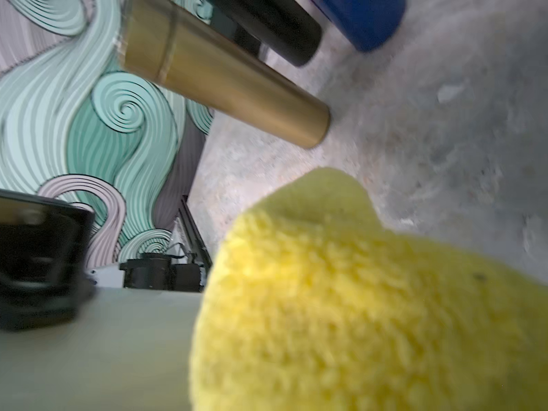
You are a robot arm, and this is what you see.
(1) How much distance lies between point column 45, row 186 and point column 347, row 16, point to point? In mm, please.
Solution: 742 mm
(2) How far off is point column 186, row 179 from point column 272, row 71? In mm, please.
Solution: 576 mm
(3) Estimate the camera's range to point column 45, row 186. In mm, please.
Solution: 605 mm
